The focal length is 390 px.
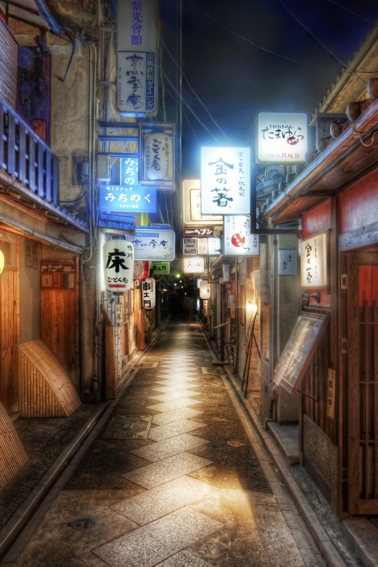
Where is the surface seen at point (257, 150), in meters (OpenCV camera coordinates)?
(1.69, -3.28, 9.63)

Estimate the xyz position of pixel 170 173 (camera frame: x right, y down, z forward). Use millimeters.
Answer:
(-571, -3359, 11989)

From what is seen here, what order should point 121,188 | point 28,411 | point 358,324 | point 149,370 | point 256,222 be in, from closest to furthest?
point 358,324
point 256,222
point 28,411
point 121,188
point 149,370

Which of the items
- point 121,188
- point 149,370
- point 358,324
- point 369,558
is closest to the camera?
point 369,558

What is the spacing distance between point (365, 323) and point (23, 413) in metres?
9.96

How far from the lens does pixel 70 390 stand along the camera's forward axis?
497 inches

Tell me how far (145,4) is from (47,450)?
42.0 ft

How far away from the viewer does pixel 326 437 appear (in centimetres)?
646

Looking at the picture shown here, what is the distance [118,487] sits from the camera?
289 inches

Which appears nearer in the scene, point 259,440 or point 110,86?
point 259,440

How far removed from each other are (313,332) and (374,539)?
10.1 feet

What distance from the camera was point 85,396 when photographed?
43.9ft

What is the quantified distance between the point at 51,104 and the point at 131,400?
1090 centimetres

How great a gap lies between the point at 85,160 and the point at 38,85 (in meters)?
2.88

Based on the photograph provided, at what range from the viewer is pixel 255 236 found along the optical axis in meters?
13.2

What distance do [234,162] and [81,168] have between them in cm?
567

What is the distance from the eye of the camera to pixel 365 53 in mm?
7262

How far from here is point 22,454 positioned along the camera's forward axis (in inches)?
323

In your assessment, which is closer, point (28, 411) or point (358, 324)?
point (358, 324)

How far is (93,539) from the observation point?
222 inches

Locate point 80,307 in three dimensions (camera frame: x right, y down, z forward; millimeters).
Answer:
(-3768, 831, 13490)

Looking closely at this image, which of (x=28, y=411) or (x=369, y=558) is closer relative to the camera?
(x=369, y=558)

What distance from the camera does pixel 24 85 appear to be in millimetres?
13506
